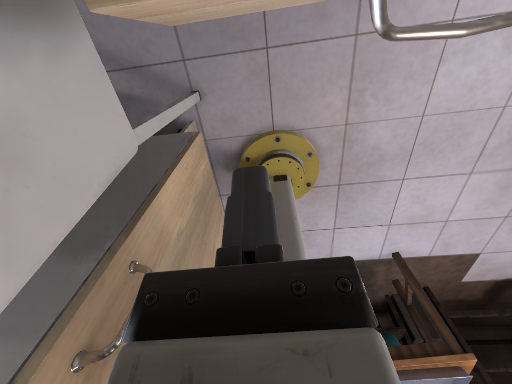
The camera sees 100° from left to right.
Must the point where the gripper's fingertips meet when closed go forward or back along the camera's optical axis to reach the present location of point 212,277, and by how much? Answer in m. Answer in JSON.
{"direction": "back", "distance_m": 0.062}

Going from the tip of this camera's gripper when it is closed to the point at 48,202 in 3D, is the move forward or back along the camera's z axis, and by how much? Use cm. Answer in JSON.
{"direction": "forward", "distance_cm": 9.0}

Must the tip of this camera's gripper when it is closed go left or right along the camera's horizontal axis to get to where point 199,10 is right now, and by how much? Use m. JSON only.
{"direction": "left", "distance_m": 0.044}

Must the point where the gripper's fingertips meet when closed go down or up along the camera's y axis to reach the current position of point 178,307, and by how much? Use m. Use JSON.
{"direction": "down", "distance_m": 0.043}

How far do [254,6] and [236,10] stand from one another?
19mm

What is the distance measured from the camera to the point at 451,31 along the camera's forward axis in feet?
0.607

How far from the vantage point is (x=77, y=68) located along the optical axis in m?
0.278

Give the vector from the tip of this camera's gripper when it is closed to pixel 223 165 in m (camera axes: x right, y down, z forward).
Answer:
(-0.150, -0.116, 0.884)

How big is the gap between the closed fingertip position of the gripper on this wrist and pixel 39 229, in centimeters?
22.6

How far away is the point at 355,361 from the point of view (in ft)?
0.160

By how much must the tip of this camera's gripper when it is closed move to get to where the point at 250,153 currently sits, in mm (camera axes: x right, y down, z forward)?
(-21, -156, 796)

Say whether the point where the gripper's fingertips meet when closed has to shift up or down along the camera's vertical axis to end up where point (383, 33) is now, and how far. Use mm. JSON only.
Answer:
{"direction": "up", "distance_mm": 129}

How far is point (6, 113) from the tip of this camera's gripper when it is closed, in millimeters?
237

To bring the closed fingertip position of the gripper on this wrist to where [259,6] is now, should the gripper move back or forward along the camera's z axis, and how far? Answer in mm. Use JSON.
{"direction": "forward", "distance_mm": 74}

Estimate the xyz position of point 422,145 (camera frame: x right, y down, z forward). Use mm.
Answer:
(722, -202, 935)

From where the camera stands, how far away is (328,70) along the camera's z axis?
0.782 m

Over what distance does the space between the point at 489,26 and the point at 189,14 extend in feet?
0.844

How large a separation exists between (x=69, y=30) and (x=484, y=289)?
2.419 metres

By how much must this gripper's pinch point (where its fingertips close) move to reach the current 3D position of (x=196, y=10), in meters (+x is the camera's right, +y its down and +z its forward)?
(-0.046, -0.140, 0.047)

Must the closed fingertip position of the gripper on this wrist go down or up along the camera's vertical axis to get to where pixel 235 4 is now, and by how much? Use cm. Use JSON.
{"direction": "up", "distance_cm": 14.4}
